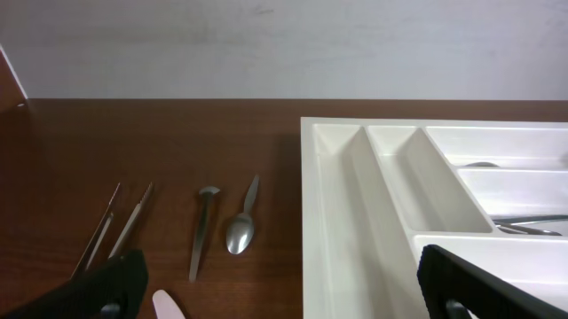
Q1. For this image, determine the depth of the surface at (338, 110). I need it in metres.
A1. Around 0.57 metres.

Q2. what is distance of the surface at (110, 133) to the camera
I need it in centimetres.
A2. I'd say 49 centimetres.

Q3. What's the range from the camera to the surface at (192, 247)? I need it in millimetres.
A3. Roughly 300 millimetres from the viewpoint.

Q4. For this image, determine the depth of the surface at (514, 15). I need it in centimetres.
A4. Approximately 53 centimetres.

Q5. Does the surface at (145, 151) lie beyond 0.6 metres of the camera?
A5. no

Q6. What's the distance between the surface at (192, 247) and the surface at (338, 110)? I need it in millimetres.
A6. My estimate is 389 millimetres.

